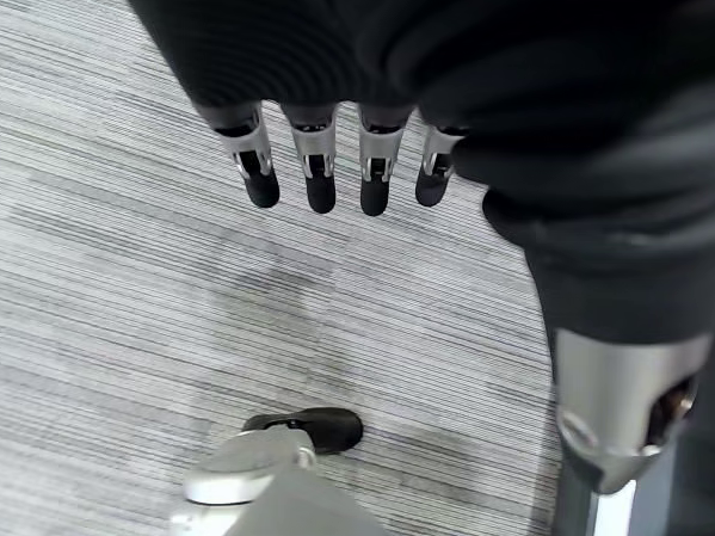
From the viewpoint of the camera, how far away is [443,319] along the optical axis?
0.654 meters

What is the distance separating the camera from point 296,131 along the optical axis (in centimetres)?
15.4

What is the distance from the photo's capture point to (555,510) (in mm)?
582

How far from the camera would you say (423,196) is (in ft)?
0.649

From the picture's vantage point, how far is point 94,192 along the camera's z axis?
62.9cm

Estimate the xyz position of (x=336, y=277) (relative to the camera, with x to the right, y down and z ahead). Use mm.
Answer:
(-37, 17, 646)

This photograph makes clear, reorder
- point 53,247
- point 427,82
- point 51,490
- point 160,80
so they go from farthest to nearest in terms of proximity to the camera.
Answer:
point 160,80 → point 53,247 → point 51,490 → point 427,82

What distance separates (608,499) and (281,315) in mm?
536

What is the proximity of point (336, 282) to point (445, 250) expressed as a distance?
212mm

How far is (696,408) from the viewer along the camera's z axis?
1.713 ft

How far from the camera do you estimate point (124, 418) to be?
0.556 m

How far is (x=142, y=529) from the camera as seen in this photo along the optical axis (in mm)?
526

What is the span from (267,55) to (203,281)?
593 millimetres

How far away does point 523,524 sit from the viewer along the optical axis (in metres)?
0.590

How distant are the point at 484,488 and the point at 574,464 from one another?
606 millimetres

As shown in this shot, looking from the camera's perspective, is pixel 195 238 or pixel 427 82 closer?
pixel 427 82

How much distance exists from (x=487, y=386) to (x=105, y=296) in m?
0.636

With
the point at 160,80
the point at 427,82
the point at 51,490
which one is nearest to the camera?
the point at 427,82

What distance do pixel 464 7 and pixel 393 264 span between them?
2.046 feet

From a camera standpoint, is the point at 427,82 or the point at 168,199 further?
the point at 168,199

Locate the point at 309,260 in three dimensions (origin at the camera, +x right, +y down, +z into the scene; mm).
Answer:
(-82, -11, 646)

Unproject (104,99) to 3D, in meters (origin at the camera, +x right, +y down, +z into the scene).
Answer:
(-0.425, -0.282, 0.671)

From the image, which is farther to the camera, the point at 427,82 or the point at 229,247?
the point at 229,247
